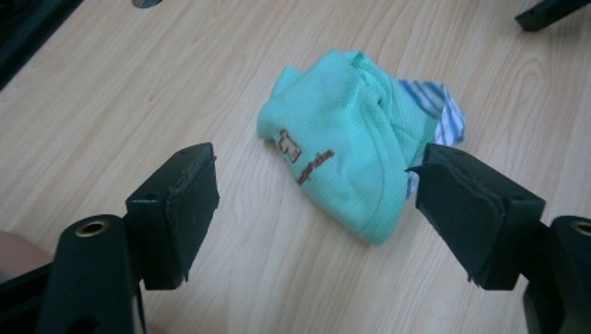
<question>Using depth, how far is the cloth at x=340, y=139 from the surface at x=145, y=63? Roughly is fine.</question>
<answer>I'd say 23 cm.</answer>
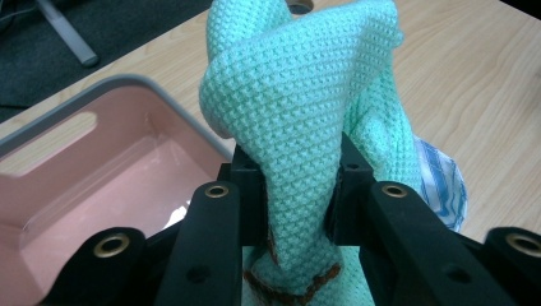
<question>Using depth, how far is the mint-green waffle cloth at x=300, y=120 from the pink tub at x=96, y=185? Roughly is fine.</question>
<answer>I'd say 29 cm.</answer>
